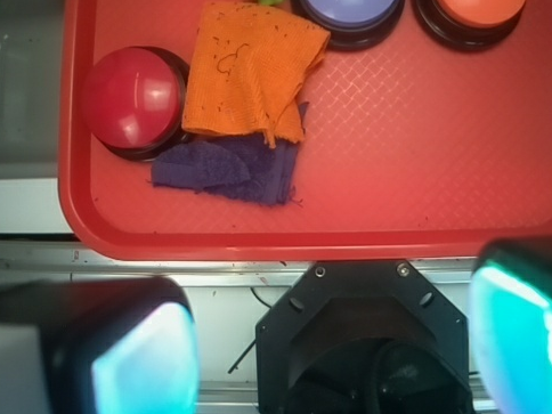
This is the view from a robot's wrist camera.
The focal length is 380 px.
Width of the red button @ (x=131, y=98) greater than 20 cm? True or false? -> False.
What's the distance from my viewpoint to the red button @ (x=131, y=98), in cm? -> 24.8 cm.
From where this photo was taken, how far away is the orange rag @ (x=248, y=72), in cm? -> 23.6 cm.
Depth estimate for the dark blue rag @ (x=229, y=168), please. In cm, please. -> 25.8 cm.
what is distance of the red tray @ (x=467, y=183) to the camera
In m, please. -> 0.280 m.
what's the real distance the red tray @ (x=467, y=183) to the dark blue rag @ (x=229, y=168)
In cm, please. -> 17.3 cm.
